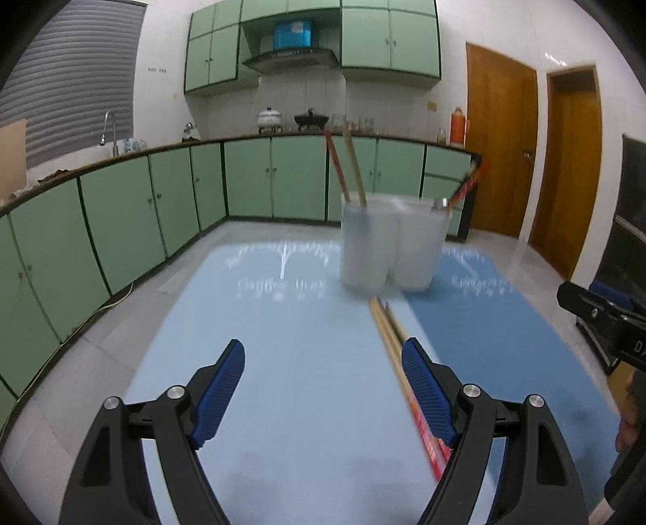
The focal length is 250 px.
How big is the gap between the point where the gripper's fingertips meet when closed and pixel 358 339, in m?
0.146

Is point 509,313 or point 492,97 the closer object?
point 509,313

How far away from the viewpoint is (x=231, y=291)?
33.5 centimetres

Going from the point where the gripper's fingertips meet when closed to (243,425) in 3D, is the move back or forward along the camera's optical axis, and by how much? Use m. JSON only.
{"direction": "forward", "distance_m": 0.040}

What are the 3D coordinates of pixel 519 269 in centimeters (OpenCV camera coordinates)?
(155.0, -4.0, 151.0)

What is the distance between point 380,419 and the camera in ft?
0.592

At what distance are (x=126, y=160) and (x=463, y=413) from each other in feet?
5.099

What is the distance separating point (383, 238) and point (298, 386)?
0.202 m

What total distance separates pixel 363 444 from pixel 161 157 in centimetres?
168.8

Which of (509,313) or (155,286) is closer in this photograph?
(509,313)

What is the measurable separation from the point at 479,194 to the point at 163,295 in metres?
2.787

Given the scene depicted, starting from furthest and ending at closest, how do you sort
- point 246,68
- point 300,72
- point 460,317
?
point 300,72, point 246,68, point 460,317

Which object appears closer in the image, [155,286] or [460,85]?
[155,286]

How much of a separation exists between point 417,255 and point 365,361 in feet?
0.548

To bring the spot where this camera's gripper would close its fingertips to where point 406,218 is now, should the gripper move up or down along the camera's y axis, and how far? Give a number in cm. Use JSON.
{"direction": "up", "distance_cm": 10.6}

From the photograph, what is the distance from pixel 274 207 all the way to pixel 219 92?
1.505 meters

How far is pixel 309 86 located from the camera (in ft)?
6.146

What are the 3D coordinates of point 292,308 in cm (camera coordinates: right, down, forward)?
(-3.8, 4.2, 30.8)

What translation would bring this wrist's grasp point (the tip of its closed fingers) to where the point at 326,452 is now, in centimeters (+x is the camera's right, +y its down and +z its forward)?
(0.2, 10.2, 2.4)

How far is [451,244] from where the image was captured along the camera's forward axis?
1818mm

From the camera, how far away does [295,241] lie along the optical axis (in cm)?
176.8

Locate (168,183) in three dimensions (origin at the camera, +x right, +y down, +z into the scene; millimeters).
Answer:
(-999, -591, 1297)

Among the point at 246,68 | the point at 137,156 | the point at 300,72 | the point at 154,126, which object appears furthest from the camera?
the point at 300,72

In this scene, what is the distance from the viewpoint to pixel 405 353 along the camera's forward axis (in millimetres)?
110

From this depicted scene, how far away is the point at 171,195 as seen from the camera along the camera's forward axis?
1348 millimetres

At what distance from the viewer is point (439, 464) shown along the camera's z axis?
0.134 meters

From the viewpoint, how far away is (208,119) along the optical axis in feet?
7.121
